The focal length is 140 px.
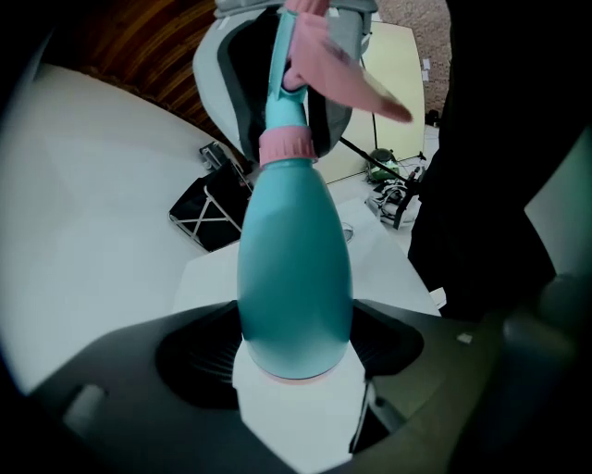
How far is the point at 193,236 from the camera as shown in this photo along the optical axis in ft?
3.918

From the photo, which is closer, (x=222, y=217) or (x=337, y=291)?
(x=337, y=291)

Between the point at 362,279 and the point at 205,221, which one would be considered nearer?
the point at 362,279

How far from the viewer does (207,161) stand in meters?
1.678

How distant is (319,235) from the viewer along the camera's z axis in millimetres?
54

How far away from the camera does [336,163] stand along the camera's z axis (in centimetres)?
155.4

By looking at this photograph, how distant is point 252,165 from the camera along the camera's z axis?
3.594 meters

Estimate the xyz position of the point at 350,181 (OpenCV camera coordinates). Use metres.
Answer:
(0.700, -0.647, 1.657)

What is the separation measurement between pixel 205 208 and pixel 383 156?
184.0cm

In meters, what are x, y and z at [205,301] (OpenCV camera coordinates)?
(-0.223, 0.172, 0.292)

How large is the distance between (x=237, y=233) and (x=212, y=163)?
1224 millimetres

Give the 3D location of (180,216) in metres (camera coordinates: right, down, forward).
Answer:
(-1.005, -0.143, 1.021)

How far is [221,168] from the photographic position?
1203 mm

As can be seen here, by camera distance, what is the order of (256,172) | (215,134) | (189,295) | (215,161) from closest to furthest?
(189,295)
(215,161)
(215,134)
(256,172)

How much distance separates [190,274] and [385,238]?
549 millimetres

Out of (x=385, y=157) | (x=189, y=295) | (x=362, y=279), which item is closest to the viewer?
(x=362, y=279)

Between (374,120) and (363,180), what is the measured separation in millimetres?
719

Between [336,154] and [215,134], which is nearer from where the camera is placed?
[336,154]

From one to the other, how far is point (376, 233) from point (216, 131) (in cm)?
310.9

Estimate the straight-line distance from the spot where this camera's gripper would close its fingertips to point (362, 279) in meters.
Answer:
0.150

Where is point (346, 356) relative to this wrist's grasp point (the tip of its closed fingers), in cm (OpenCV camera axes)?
(6.3, 12.0, 3.9)

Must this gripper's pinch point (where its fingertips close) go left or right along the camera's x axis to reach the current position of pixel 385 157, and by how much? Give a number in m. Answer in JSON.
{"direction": "right", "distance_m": 0.981}

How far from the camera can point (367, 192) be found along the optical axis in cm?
143.7

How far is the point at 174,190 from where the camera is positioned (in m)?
1.119

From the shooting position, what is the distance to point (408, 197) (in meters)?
0.269

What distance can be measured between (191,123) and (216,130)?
2.004ft

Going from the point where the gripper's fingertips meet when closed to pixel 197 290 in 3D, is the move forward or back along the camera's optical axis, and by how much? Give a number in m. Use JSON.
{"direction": "forward", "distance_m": 0.216}
